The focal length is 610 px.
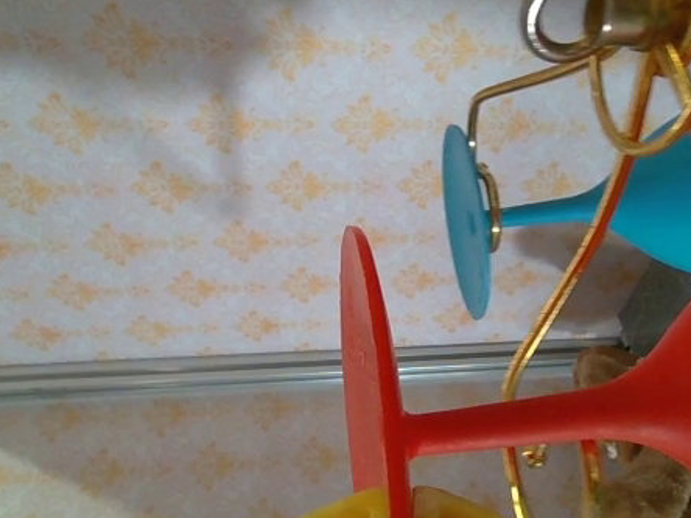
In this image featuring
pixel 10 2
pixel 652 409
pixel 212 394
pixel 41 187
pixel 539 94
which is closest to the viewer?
pixel 652 409

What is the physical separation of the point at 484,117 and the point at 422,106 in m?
0.058

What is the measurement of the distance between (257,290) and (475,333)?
289 mm

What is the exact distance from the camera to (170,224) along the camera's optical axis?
0.617 metres

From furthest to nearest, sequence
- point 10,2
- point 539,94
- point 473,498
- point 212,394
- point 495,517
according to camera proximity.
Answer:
point 212,394
point 473,498
point 539,94
point 10,2
point 495,517

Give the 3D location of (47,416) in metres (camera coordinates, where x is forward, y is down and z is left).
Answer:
(0.765, 0.192, 0.360)

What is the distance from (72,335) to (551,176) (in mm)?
569

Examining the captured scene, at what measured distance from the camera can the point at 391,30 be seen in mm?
476

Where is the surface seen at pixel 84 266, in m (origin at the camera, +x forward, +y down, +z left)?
(0.655, 0.009, 0.266)

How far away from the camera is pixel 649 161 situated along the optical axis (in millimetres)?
221

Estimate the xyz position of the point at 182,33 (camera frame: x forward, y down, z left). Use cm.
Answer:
(47.4, -16.7, 11.9)

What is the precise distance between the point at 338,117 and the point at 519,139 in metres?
0.167

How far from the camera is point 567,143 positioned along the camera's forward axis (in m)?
0.560

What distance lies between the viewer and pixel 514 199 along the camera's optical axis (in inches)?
24.05

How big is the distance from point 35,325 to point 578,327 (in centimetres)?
66.3

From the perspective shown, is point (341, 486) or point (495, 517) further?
point (341, 486)

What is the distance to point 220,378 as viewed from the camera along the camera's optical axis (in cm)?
77.4

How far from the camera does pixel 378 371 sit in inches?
3.42

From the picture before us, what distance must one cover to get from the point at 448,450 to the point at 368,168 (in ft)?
1.592

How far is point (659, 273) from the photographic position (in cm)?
66.9

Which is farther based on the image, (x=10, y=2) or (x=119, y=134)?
(x=119, y=134)

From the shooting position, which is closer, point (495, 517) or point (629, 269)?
point (495, 517)

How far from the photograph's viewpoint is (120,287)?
0.683 meters
